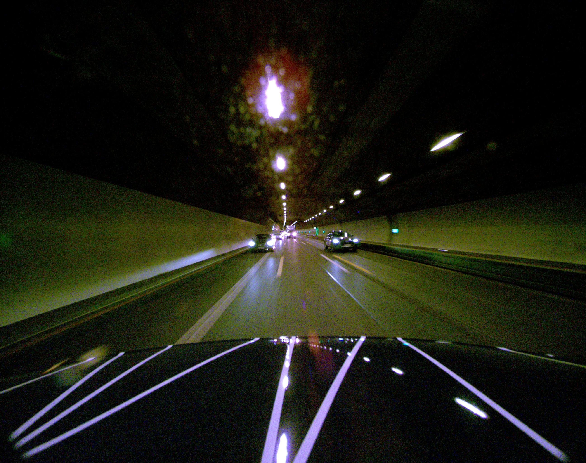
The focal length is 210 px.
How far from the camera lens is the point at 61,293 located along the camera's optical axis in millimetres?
4434

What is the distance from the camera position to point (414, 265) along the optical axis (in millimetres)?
8953

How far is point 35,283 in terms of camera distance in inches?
159

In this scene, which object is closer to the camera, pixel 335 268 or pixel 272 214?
pixel 335 268

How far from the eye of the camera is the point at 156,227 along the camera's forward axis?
7956 millimetres

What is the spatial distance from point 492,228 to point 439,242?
3777 mm

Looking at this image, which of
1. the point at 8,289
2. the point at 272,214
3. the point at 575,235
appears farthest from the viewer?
the point at 272,214

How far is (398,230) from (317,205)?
11.6 m

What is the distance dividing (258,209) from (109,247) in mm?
22473

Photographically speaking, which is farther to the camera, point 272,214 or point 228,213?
point 272,214

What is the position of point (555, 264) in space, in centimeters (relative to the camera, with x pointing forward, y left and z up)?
(806, -1024, -119)

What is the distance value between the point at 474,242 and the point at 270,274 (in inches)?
467

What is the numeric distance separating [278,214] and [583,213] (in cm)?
3625

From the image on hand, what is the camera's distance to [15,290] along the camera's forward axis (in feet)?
12.3

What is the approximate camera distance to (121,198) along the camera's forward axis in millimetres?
6205

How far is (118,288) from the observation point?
228 inches

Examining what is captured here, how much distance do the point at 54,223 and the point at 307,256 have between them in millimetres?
10841

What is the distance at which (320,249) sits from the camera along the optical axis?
1821cm

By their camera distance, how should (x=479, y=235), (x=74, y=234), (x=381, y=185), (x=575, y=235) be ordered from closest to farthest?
1. (x=74, y=234)
2. (x=575, y=235)
3. (x=479, y=235)
4. (x=381, y=185)

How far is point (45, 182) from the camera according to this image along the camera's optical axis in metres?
4.23

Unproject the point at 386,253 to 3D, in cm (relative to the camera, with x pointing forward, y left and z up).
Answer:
(1229, -550, -119)

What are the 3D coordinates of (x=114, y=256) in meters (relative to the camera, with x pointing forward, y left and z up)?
(5.96, 5.21, -0.67)
